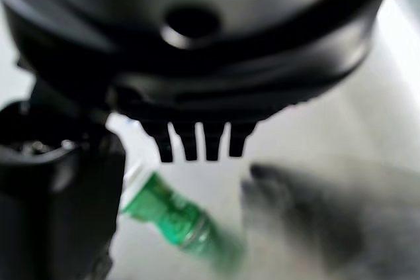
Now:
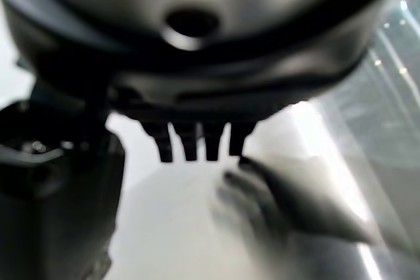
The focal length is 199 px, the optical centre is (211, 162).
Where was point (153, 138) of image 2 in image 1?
on the gripper
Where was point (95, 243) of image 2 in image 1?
on the gripper
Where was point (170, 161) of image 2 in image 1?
on the gripper
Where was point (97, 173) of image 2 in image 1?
on the gripper
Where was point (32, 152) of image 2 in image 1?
on the gripper
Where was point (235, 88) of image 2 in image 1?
on the gripper
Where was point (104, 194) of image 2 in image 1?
on the gripper
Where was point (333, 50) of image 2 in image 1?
on the gripper
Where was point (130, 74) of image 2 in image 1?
on the gripper
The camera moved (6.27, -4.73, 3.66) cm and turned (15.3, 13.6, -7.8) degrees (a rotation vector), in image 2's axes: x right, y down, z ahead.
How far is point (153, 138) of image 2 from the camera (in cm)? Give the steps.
Same point in image 1: it moves with the camera, so can't triangulate
Depth by eye ~ 10.7 cm
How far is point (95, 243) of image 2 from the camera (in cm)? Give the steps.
Same point in image 1: it moves with the camera, so can't triangulate
Depth by eye ~ 8.1 cm
